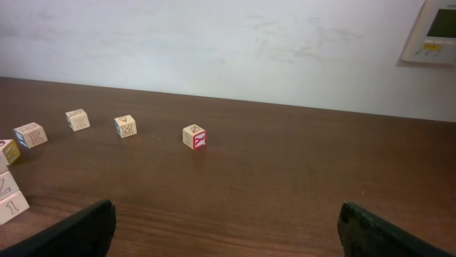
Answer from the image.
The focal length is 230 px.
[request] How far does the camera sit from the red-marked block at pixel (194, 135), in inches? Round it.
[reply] 16 inches
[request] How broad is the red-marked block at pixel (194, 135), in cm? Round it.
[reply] 4 centimetres
